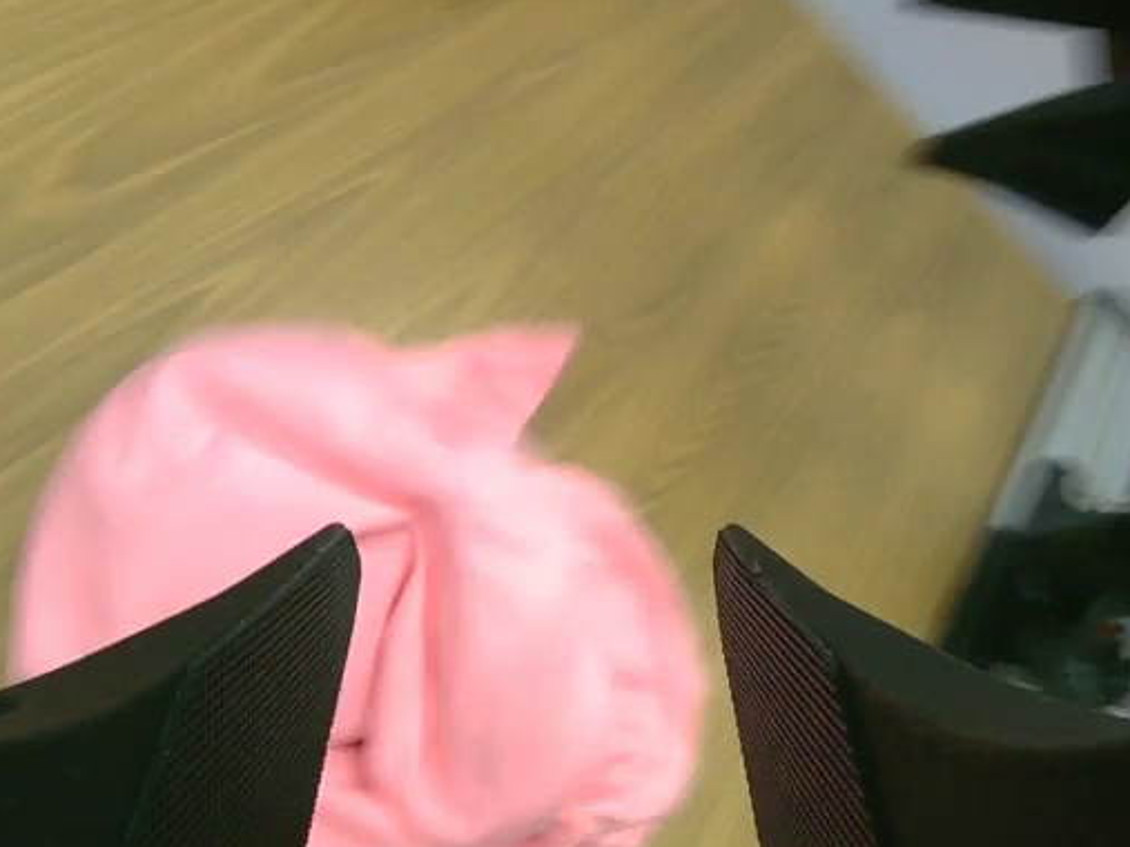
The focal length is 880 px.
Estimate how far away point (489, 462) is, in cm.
35.7
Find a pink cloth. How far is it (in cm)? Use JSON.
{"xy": [520, 718], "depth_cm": 28.9}
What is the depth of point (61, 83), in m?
0.38
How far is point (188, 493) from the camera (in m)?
0.29
